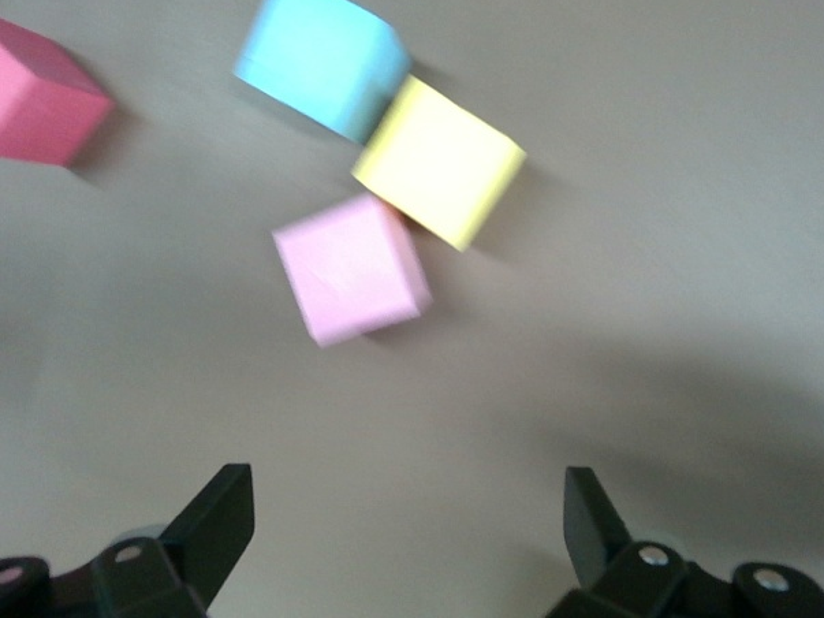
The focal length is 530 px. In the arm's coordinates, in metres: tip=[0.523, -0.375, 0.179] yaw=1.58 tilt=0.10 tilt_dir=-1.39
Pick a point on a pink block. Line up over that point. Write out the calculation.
Pink block: pixel (52, 105)
Going straight down, the gripper lands at: (454, 360)
Error right in the image ~ -0.239 m
Error up in the image ~ 0.163 m
Image right, in the arm's axes = (cos(yaw), sin(yaw)) = (cos(1.58), sin(1.58)) = (-0.009, 1.000)
Image up, in the arm's axes = (-sin(yaw), cos(yaw)) = (-1.000, -0.009)
Move = error right * image right + error up * image up = -0.239 * (-0.009, 1.000) + 0.163 * (-1.000, -0.009) = (-0.161, -0.240) m
Target = tip + move = (0.523, -0.375) + (-0.161, -0.240) = (0.362, -0.615) m
Length of the move = sqrt((-0.161)**2 + (-0.240)**2) = 0.289 m
Lined up before moving (within 0.02 m)? 0.289 >= 0.02, so no
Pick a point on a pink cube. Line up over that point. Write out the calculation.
Pink cube: pixel (353, 270)
Going straight down, the gripper lands at: (454, 360)
Error right in the image ~ -0.049 m
Error up in the image ~ 0.063 m
Image right, in the arm's axes = (cos(yaw), sin(yaw)) = (cos(1.58), sin(1.58)) = (-0.009, 1.000)
Image up, in the arm's axes = (-sin(yaw), cos(yaw)) = (-1.000, -0.009)
Move = error right * image right + error up * image up = -0.049 * (-0.009, 1.000) + 0.063 * (-1.000, -0.009) = (-0.063, -0.050) m
Target = tip + move = (0.523, -0.375) + (-0.063, -0.050) = (0.460, -0.425) m
Length of the move = sqrt((-0.063)**2 + (-0.050)**2) = 0.080 m
Lined up before moving (within 0.02 m)? 0.080 >= 0.02, so no
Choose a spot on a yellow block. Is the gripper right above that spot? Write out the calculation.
Yellow block: pixel (432, 160)
Going straight down, the gripper lands at: (454, 360)
Error right in the image ~ -0.004 m
Error up in the image ~ 0.120 m
Image right, in the arm's axes = (cos(yaw), sin(yaw)) = (cos(1.58), sin(1.58)) = (-0.009, 1.000)
Image up, in the arm's axes = (-sin(yaw), cos(yaw)) = (-1.000, -0.009)
Move = error right * image right + error up * image up = -0.004 * (-0.009, 1.000) + 0.120 * (-1.000, -0.009) = (-0.120, -0.005) m
Target = tip + move = (0.523, -0.375) + (-0.120, -0.005) = (0.403, -0.380) m
Length of the move = sqrt((-0.120)**2 + (-0.005)**2) = 0.120 m
Lined up (within 0.02 m)? 0.120 >= 0.02, so no
